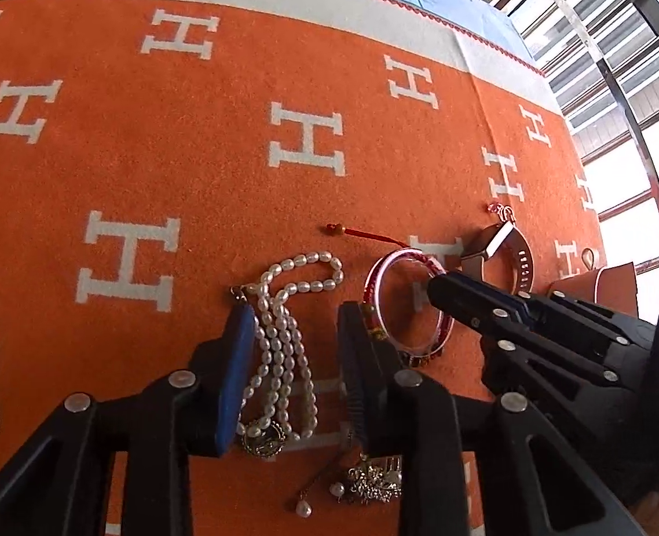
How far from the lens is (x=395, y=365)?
0.301ft

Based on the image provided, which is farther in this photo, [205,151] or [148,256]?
[205,151]

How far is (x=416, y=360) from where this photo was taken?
0.616ft

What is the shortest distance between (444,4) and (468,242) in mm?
300

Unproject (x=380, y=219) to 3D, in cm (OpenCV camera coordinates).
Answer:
(3.0, -2.8, 20.3)

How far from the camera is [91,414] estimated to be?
6.3 cm

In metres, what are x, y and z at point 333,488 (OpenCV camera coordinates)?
(0.004, 0.113, 0.157)

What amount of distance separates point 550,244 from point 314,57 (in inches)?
9.87

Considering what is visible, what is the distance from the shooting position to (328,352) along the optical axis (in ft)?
0.570

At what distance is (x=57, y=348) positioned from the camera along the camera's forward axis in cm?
12.2

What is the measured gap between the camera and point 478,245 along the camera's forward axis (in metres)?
0.217

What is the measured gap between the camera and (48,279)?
12.5 cm

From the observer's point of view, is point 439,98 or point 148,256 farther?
point 439,98

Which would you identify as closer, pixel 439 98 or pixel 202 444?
pixel 202 444

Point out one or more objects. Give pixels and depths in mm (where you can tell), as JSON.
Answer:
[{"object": "white pearl necklace", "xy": [282, 347]}, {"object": "gold hair comb", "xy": [370, 478], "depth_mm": 163}, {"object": "red bracelet", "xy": [373, 282]}]

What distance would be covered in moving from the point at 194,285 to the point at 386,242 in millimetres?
107

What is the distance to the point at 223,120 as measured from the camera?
6.91 inches

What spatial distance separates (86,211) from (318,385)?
139 mm
